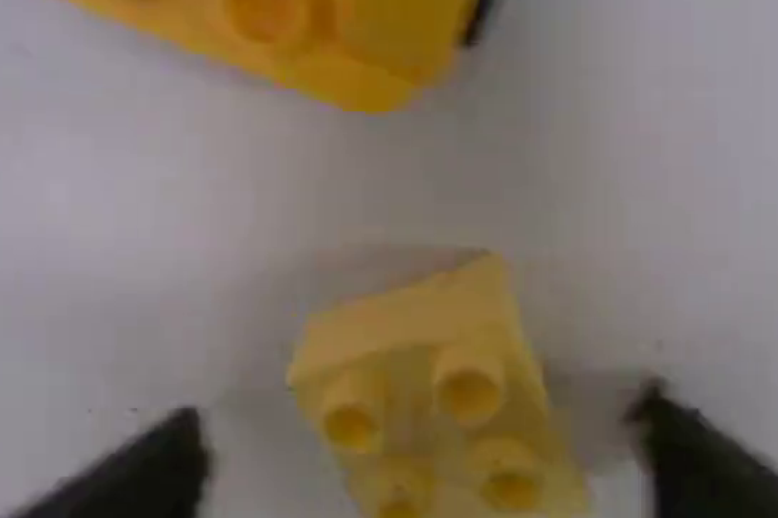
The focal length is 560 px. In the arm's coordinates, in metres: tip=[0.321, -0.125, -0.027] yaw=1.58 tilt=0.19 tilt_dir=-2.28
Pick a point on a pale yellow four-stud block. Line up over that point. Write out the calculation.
Pale yellow four-stud block: at (436, 410)
Going straight down, the gripper lands at: (426, 433)
Offset right in the picture: about 0.004 m
Offset up in the picture: about 0.018 m
Picture right, in the arm's axes = (cos(yaw), sin(yaw)) = (cos(1.58), sin(1.58)) = (-0.009, 1.000)
Picture up, in the arm's axes = (-sin(yaw), cos(yaw)) = (-1.000, -0.009)
Move = offset right * picture right + offset up * picture up = 0.004 * (-0.009, 1.000) + 0.018 * (-1.000, -0.009) = (-0.018, 0.004) m
Target = tip + move = (0.321, -0.125) + (-0.018, 0.004) = (0.303, -0.121) m
Length of the move = sqrt((-0.018)^2 + 0.004^2) = 0.018 m
Lined up to begin with (within 0.02 m)? 0.018 < 0.02, so yes
